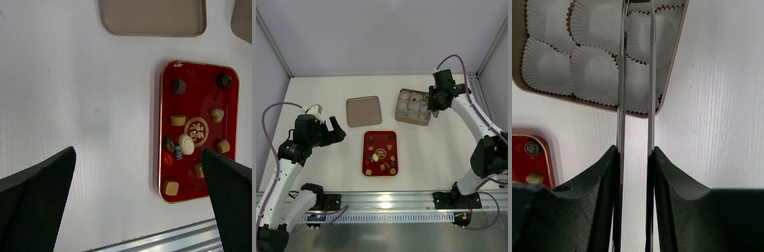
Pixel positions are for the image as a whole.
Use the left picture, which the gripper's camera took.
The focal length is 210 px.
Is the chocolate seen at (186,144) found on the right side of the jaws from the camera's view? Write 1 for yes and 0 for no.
1
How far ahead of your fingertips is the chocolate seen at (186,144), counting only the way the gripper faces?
The chocolate seen at (186,144) is 124 mm ahead.
